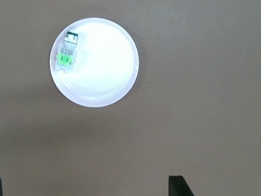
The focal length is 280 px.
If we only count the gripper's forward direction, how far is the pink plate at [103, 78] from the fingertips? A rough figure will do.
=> 17 inches forward.
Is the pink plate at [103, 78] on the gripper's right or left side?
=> Right, that's it.
